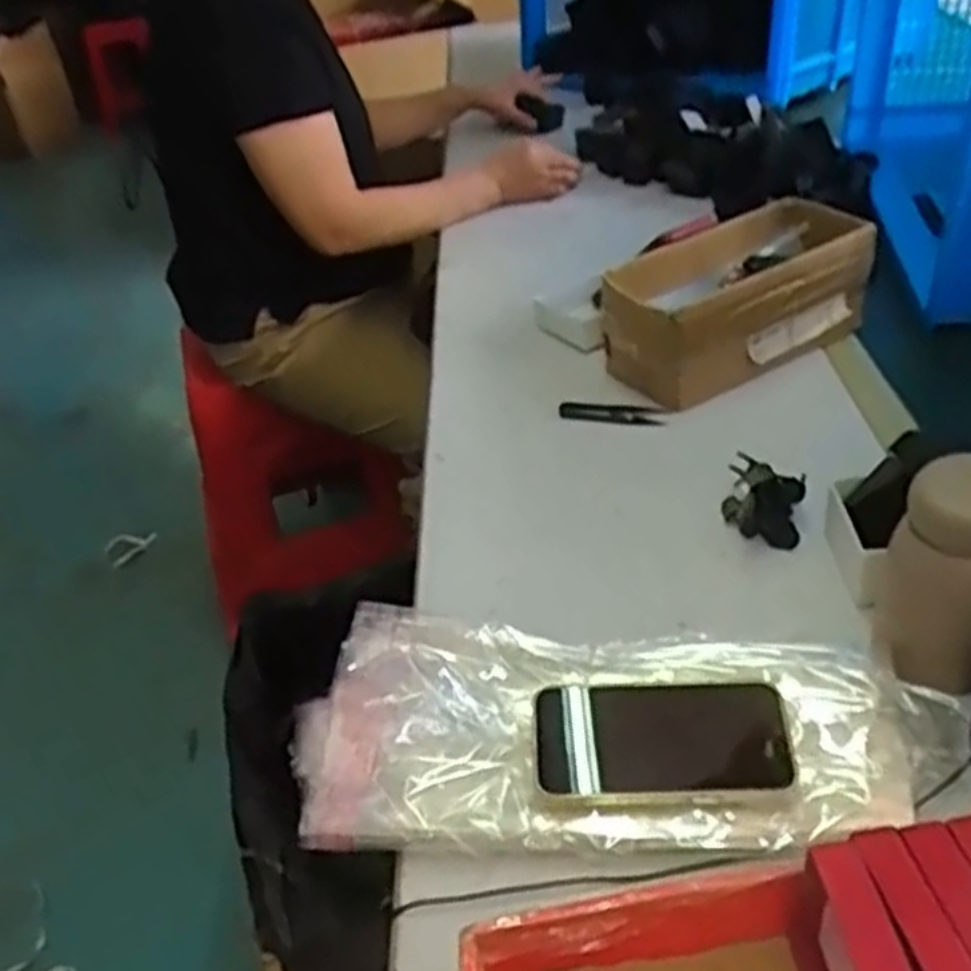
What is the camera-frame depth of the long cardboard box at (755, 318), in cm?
96.2
